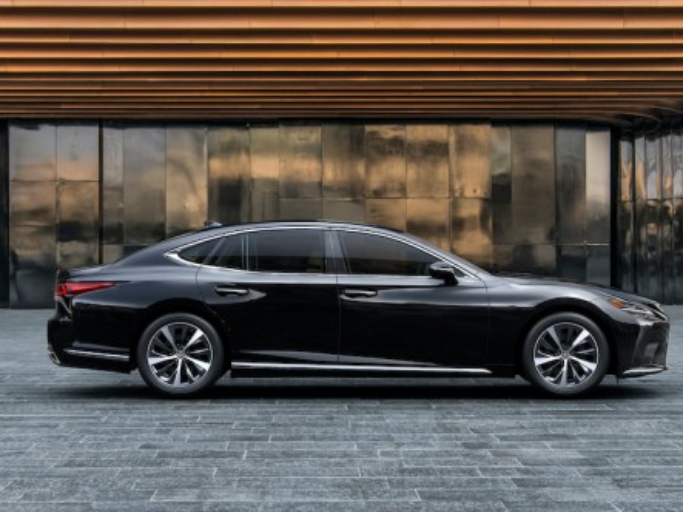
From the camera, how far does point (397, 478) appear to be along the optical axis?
586 cm

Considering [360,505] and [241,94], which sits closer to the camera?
[360,505]

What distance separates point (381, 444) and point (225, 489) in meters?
1.51

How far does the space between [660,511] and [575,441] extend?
6.06 feet

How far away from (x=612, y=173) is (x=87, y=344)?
65.7 ft

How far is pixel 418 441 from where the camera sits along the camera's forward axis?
698cm

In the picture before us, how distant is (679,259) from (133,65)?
45.3 feet

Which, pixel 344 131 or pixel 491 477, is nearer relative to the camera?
pixel 491 477

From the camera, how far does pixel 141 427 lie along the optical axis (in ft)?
25.0

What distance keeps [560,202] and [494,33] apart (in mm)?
9404

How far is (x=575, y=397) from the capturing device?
901 cm

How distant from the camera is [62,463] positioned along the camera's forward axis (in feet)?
20.8

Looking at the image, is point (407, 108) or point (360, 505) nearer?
point (360, 505)

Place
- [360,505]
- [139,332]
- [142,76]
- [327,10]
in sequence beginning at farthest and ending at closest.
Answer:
[142,76], [327,10], [139,332], [360,505]

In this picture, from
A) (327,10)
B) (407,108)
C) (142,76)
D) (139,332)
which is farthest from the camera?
(407,108)

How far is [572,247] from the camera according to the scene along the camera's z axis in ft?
85.1

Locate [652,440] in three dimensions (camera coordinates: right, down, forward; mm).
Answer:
(1987, 1174, 7028)

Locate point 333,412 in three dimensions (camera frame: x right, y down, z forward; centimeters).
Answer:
(-6, 117, 830)

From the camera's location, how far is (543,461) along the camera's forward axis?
6311 millimetres

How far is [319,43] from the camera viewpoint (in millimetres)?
18048

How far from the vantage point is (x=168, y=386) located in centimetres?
900

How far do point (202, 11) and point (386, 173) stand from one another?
9773mm

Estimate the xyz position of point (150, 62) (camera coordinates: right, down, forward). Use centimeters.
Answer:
(-340, -344, 1963)
